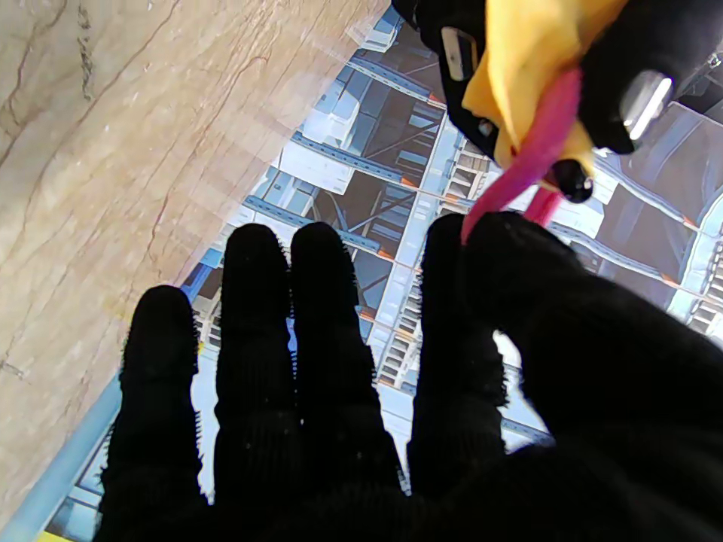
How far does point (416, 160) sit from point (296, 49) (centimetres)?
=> The distance of point (296, 49) from point (416, 160) is about 28 cm.
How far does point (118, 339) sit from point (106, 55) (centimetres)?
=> The distance of point (106, 55) from point (118, 339) is about 28 cm.
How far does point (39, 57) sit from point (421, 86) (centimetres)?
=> The distance of point (421, 86) from point (39, 57) is about 72 cm.
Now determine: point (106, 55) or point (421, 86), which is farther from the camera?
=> Checking point (106, 55) against point (421, 86), the farther from the camera turns out to be point (421, 86).
